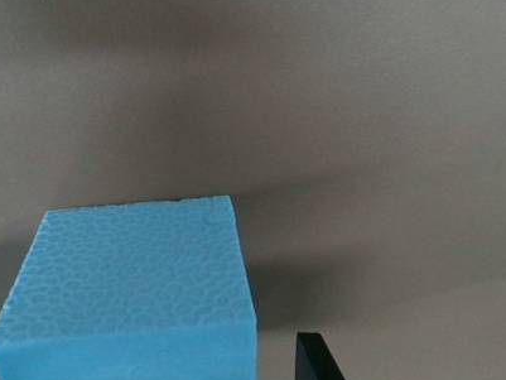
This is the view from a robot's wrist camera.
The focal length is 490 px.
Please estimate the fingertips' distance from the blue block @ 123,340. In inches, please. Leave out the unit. 2.4
